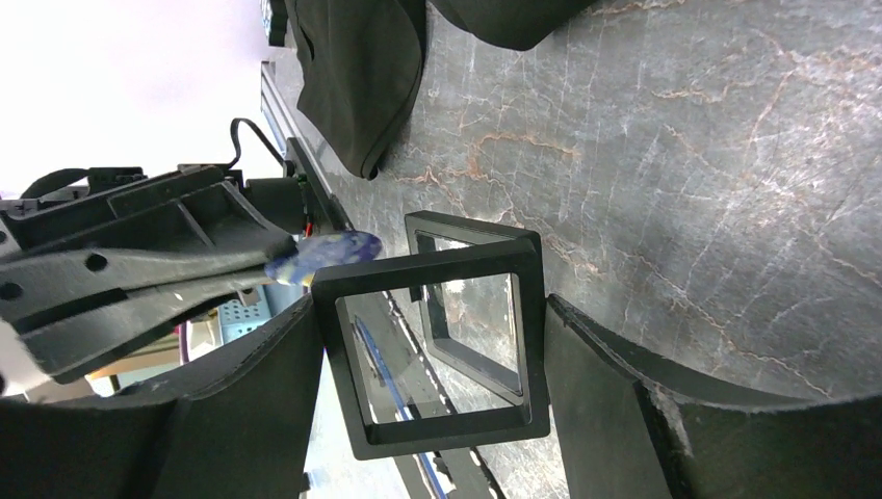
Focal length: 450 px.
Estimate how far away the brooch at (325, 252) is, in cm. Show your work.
Actual size ≈ 4.1 cm
Opposite edges: (268, 276), (372, 234)
Size in the image = √((372 - 268)² + (276 - 234)²) = 112 px
Depth = focal length · actual size / size in the image = 450 · 4.1 / 112 = 16.5 cm
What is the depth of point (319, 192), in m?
0.45
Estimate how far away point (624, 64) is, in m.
0.15
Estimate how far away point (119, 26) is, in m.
0.56
